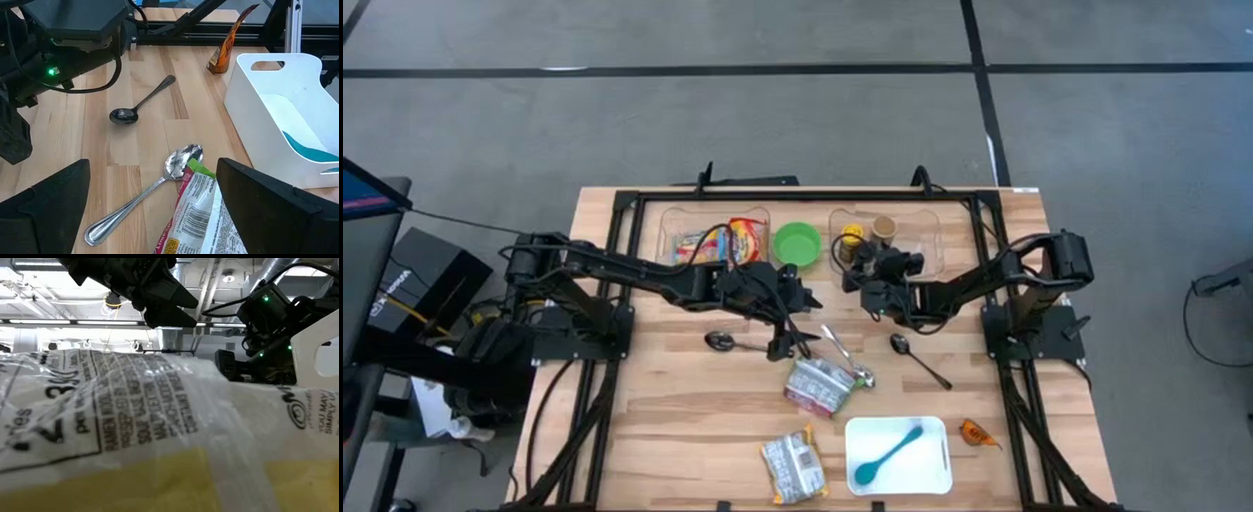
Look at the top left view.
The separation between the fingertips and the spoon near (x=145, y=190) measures 18 cm.
